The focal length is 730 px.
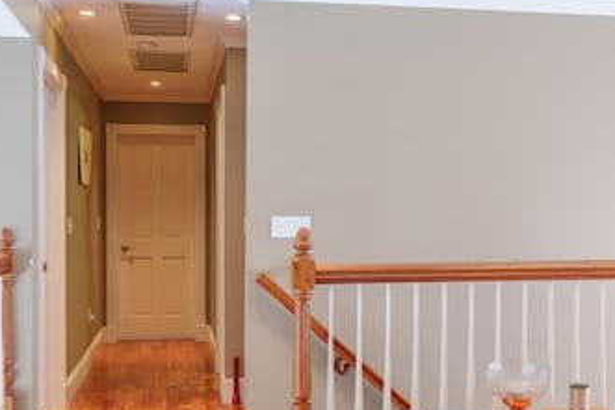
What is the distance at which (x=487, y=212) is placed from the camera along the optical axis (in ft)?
13.4

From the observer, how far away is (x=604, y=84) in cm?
421

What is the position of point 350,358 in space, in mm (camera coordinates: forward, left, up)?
(3762, -223, -803)

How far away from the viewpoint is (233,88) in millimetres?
4803

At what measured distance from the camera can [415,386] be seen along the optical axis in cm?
277

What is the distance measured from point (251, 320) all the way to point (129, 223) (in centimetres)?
379

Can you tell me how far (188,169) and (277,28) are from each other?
3.71 m

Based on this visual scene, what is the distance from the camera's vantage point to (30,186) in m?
3.61

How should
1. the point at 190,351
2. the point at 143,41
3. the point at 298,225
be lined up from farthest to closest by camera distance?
the point at 190,351 → the point at 143,41 → the point at 298,225

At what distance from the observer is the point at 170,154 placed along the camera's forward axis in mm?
7396

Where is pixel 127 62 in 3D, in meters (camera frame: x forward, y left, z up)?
(5.66, 1.39, 1.10)

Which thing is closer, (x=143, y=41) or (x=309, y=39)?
(x=309, y=39)

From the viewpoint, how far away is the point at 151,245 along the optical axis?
7339mm

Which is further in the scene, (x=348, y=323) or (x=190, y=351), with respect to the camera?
(x=190, y=351)

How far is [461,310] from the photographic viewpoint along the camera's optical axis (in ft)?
13.2

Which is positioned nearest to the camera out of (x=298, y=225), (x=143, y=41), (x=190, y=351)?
(x=298, y=225)

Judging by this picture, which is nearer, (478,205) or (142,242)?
(478,205)

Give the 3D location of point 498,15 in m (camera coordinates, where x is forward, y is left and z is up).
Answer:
(4.11, -1.08, 1.07)

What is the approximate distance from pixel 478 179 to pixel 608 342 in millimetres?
1208

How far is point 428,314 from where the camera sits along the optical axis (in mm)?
3971

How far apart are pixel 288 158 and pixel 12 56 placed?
4.80 ft

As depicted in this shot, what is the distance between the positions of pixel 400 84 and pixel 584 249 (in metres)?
1.43

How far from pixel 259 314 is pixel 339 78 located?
52.7 inches
